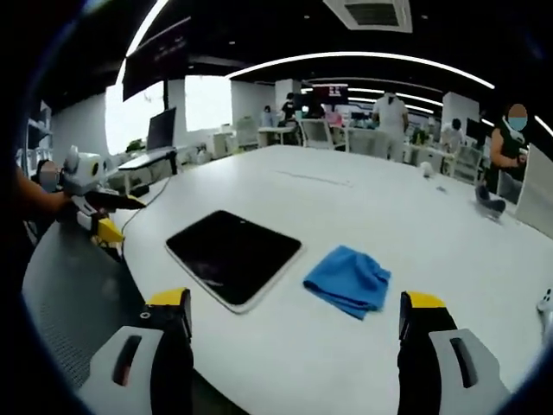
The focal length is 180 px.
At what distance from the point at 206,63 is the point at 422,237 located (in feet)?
20.069

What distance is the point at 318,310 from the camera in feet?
0.644

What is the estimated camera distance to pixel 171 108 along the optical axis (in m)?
0.742

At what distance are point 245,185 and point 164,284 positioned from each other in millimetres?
408

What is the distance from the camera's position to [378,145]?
1.780 m

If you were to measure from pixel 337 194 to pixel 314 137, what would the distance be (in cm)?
194.9

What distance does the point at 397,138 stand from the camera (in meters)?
1.979

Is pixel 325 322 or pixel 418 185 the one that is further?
pixel 418 185

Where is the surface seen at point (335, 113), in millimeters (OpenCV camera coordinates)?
(790, -1573, 2612)

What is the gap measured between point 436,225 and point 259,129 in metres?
4.086

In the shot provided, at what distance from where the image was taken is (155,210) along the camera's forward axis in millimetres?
432

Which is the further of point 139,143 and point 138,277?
point 139,143

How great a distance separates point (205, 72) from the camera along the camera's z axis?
13.264 feet

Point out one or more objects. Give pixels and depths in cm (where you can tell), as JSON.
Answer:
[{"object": "dark mirror", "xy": [233, 255]}, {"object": "large white table", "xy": [415, 252], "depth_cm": 27.4}, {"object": "crumpled blue cloth", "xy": [350, 279], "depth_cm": 22.4}]

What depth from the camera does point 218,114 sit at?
5.042m

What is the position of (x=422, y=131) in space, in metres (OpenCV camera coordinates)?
(2.479, -1.431, 2.426)

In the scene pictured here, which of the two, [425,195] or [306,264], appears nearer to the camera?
[306,264]

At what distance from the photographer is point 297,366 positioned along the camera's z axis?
134 mm
